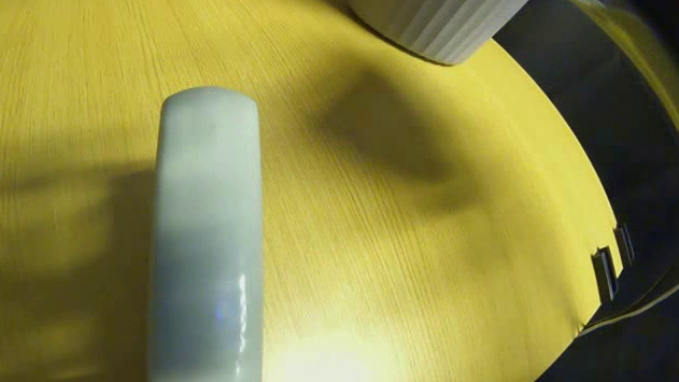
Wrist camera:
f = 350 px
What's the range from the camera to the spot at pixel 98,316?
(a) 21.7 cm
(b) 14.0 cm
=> (b)
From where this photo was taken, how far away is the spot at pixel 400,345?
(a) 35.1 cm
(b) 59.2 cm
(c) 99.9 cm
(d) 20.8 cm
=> (d)
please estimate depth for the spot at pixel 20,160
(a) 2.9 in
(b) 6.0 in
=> (b)
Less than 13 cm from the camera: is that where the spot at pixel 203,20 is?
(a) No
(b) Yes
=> (a)
